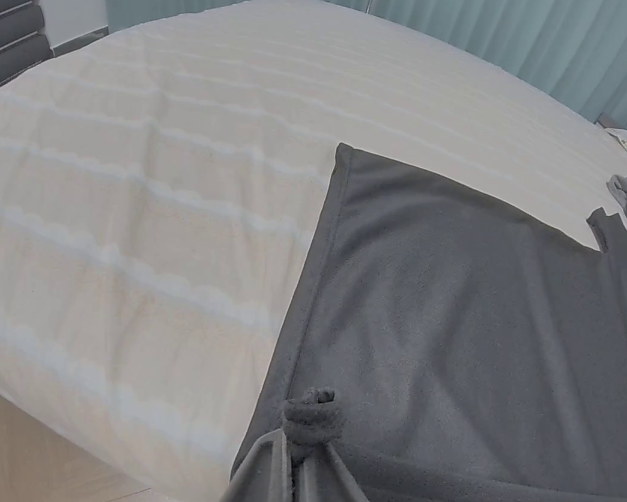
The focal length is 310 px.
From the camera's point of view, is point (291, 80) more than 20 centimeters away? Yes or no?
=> Yes
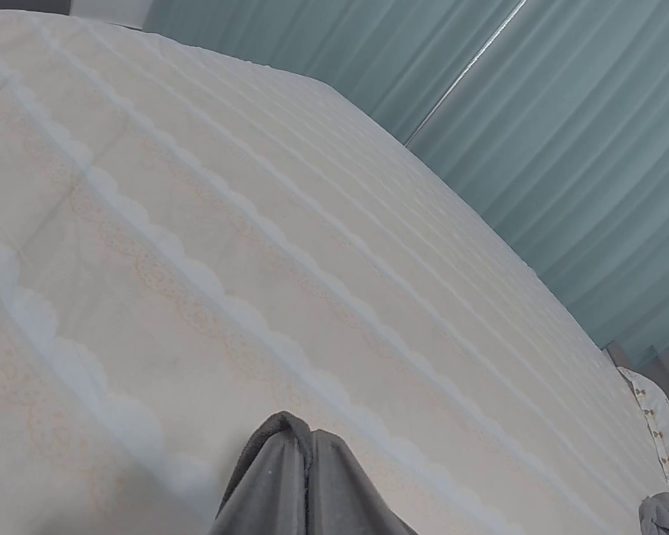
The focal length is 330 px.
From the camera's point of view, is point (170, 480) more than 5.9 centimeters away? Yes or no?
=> Yes
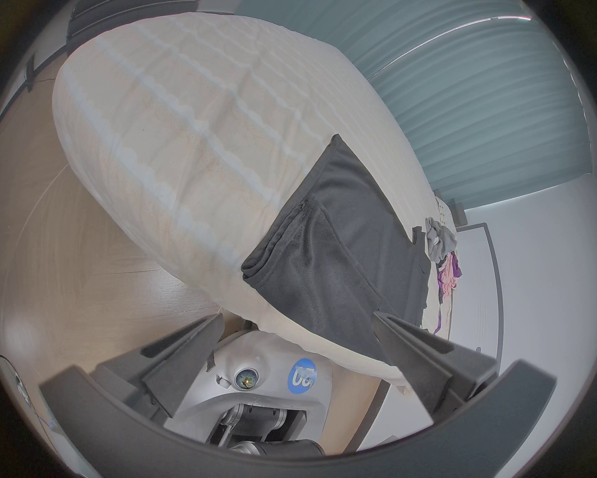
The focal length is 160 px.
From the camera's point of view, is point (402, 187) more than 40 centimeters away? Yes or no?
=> Yes
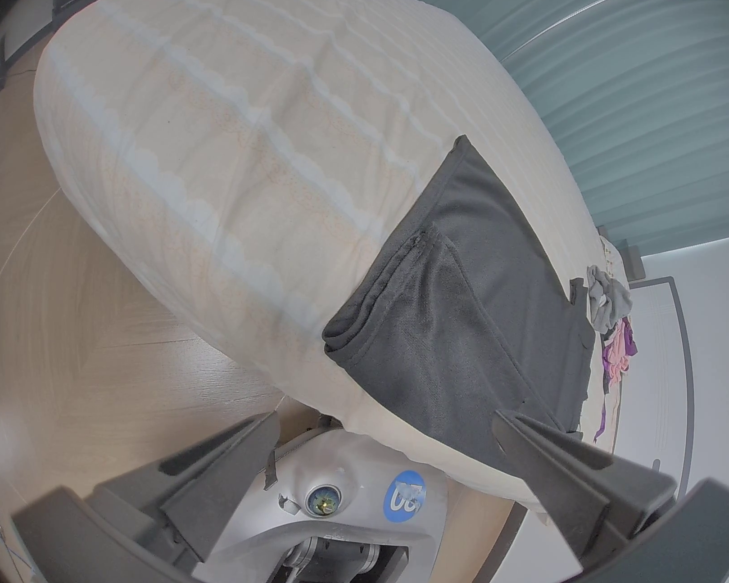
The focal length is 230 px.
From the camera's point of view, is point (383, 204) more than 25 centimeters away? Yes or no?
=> No
